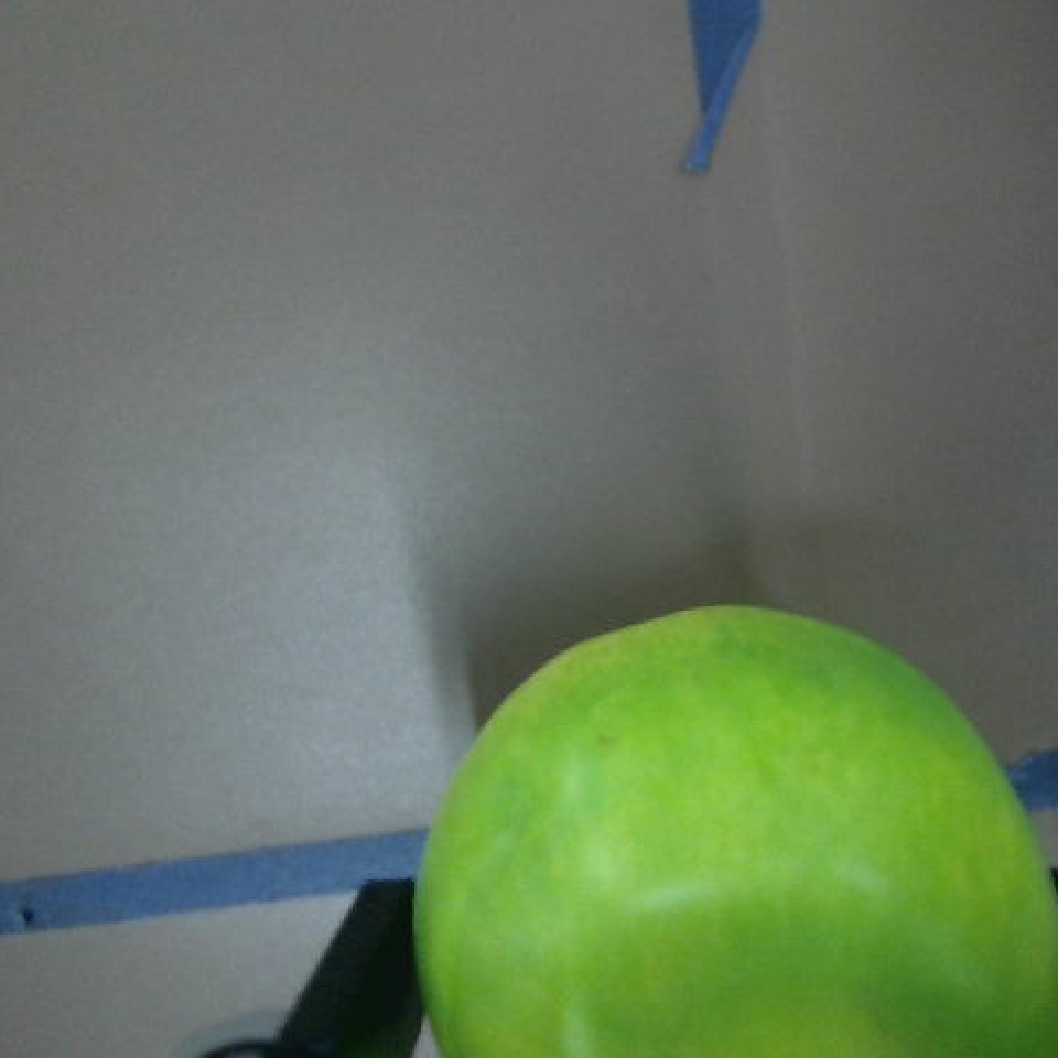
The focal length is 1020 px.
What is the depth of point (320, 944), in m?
0.17
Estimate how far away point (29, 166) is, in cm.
14.7
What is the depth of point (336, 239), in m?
0.15
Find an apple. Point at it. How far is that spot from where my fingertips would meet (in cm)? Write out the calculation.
Where the fingertips would meet: at (724, 901), depth ≈ 16.0 cm
Apple: at (724, 838), depth ≈ 12.1 cm
Ahead = object depth - fingertip depth = 12.1 - 16.0 = -3.9 cm
Right of the fingertips ≈ -0.3 cm
Down from the fingertips ≈ -2.1 cm
Straight-line distance = sqrt(ahead^2 + right^2 + down^2) = sqrt((-3.9)^2 + (-0.3)^2 + (-2.1)^2) = 4.4 cm
